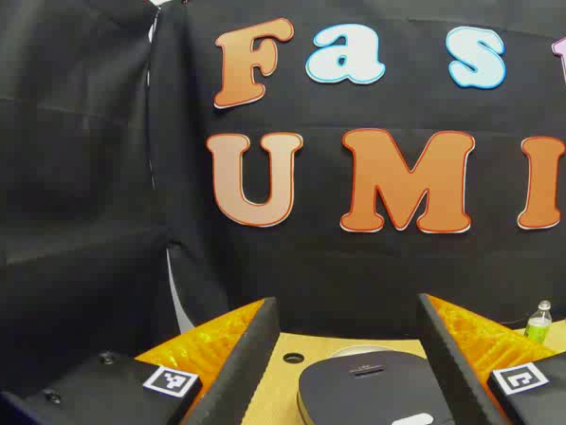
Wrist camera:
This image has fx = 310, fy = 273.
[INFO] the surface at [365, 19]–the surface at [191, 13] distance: 67.9 cm
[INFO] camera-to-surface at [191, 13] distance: 90.0 cm
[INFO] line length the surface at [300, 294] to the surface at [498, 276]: 60.7 cm
